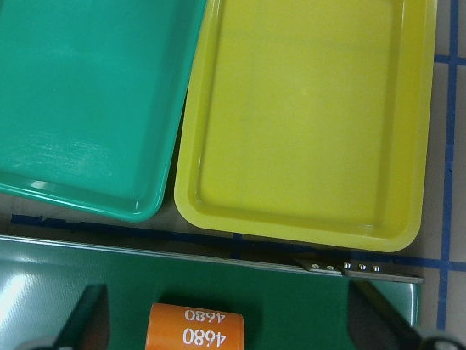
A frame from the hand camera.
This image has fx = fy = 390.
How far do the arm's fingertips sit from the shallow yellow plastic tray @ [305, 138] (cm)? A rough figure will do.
Roughly 31 centimeters.

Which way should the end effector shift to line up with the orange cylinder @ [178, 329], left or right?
From what I can see, left.

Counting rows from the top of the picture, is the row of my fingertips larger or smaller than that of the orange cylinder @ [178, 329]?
The row number is smaller for the fingertips.

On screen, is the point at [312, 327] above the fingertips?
No.

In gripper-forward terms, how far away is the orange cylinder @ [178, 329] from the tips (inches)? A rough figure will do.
About 6 inches along the axis.

